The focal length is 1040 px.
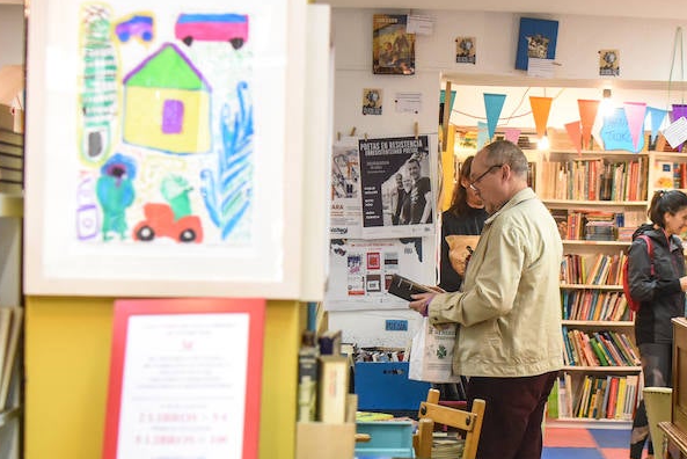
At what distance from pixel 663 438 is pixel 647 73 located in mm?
2596

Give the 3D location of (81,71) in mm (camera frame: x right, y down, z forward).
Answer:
(-623, -373, 2521)

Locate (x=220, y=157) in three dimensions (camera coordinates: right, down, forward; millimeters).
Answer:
(-293, -171, 2513)

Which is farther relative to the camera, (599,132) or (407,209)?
(599,132)

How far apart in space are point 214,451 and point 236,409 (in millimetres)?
108

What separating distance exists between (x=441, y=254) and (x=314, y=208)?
4007mm

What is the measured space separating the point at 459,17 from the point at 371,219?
1292 millimetres

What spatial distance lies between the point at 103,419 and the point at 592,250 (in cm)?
676

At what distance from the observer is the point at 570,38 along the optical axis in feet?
20.6

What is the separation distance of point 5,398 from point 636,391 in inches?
249

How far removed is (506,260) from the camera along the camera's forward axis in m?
4.03

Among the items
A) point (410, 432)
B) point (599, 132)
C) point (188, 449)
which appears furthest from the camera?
point (599, 132)

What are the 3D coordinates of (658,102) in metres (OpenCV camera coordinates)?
(2.41, -0.96, 8.02)

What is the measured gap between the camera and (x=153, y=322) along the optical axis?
2.43 metres

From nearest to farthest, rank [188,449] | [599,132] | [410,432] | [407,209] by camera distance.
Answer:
[188,449] → [410,432] → [407,209] → [599,132]

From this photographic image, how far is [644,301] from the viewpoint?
20.7 feet

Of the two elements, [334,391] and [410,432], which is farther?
[410,432]

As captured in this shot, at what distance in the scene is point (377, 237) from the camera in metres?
6.16

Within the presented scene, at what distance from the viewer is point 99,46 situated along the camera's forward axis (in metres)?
2.52

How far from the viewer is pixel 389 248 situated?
616 centimetres

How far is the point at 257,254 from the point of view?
250cm

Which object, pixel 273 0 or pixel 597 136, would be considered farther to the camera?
pixel 597 136

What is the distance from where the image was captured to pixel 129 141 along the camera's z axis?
251cm
